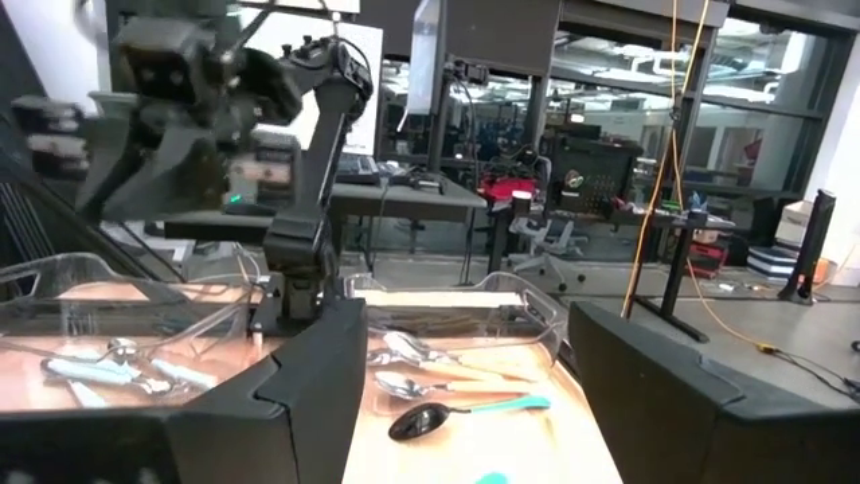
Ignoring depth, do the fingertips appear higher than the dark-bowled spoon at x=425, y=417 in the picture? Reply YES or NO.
YES
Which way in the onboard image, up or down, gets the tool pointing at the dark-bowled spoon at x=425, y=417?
down
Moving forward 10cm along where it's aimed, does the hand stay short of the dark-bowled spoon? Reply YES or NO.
YES
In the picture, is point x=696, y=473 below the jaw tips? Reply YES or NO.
YES
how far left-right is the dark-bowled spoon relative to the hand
2.5cm left
